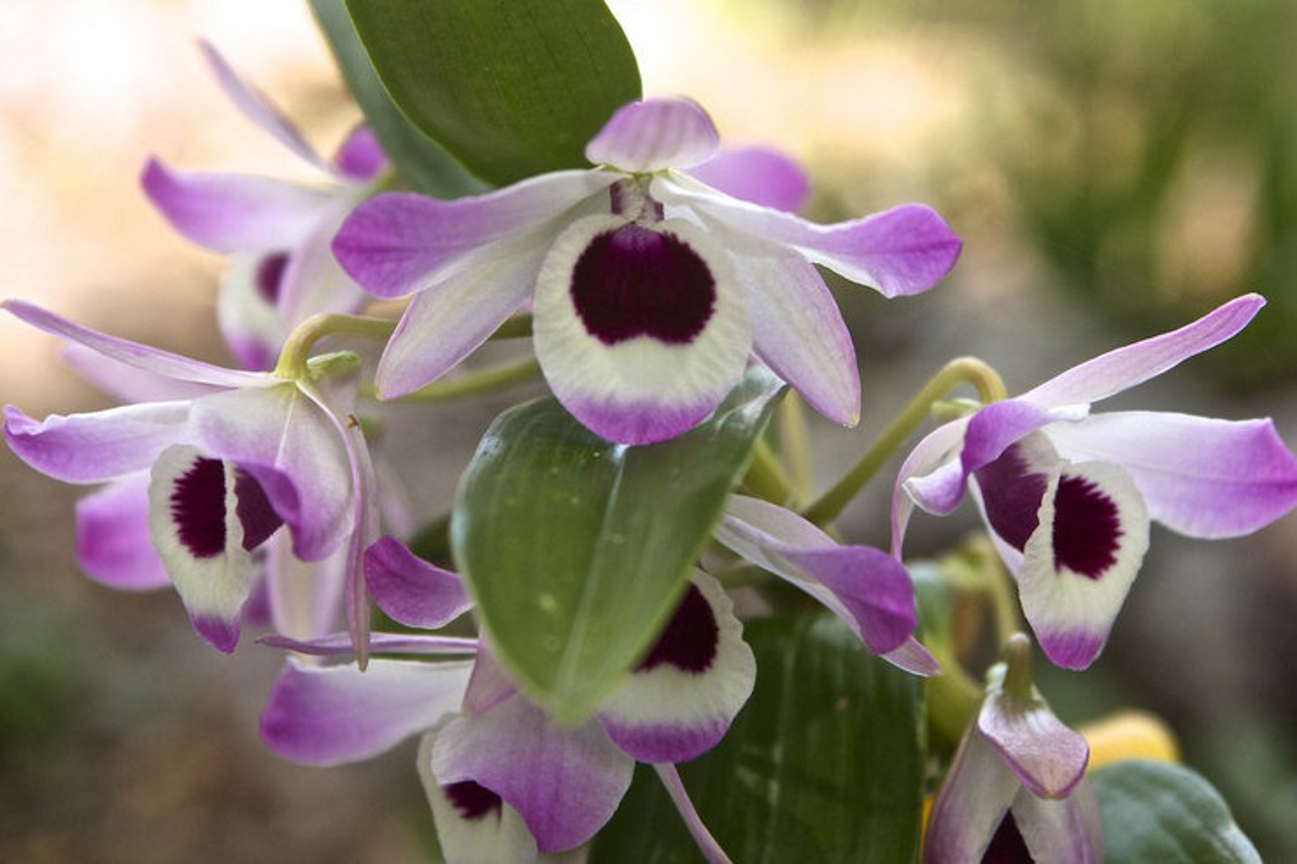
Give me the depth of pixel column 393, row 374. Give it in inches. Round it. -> Around 7 in.
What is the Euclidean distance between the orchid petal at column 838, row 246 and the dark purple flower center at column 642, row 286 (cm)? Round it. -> Around 2 cm.
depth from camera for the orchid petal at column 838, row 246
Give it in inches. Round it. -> Around 6 in.
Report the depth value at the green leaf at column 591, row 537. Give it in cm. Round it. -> Around 15 cm.
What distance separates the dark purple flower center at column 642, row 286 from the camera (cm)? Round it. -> Around 17 cm.
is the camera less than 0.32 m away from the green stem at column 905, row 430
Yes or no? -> Yes.
